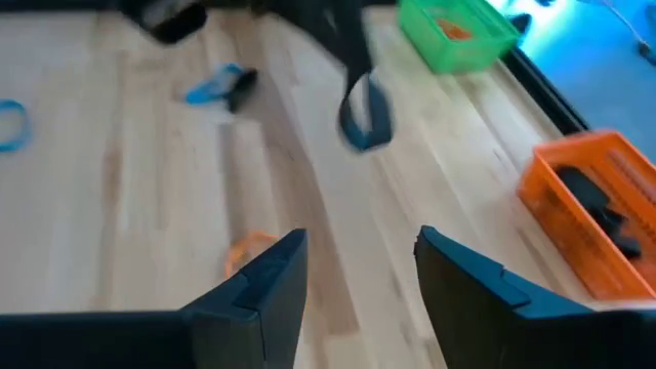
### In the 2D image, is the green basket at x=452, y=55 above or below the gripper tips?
Above.

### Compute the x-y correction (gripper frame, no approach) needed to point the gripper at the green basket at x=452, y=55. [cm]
Right by 13.8 cm; up by 6.0 cm.

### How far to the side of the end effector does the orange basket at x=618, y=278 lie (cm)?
Right by 21.5 cm.

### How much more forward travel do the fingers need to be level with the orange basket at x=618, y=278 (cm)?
12.3 cm.

